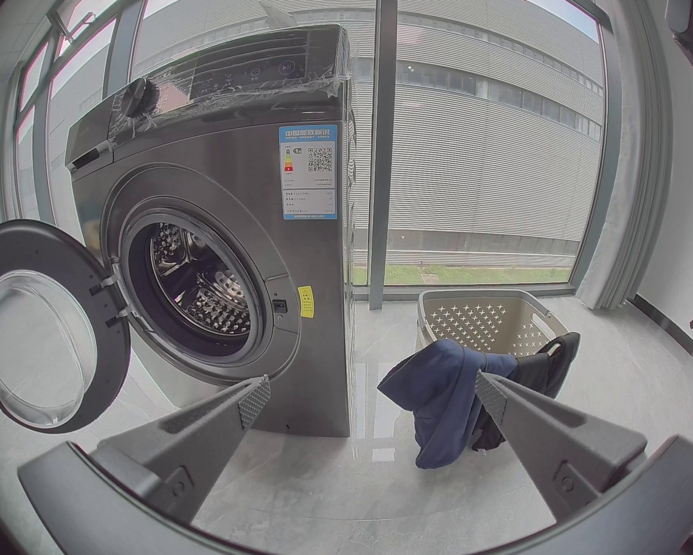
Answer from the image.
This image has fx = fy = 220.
**Please report the distance between the lens and the grey metal washing machine located at column 301, row 283.**
12.2 inches.

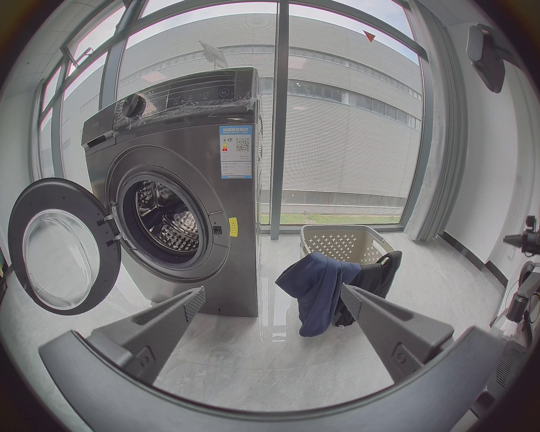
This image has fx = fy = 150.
**Please report the distance between the lens and the spot at column 242, row 96.**
8.9 inches.

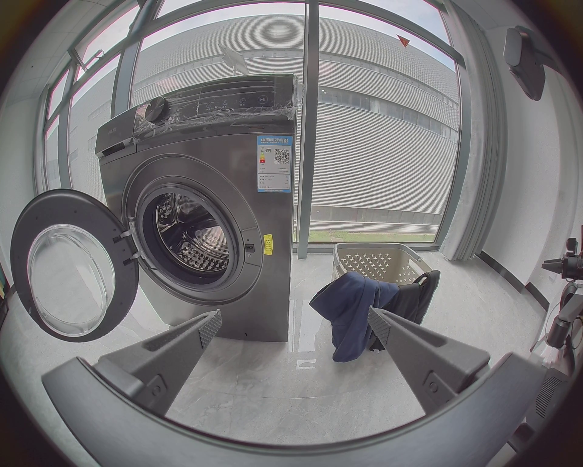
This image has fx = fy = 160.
**Please report the distance between the lens and the blue garment located at column 352, row 309.**
16.8 inches.

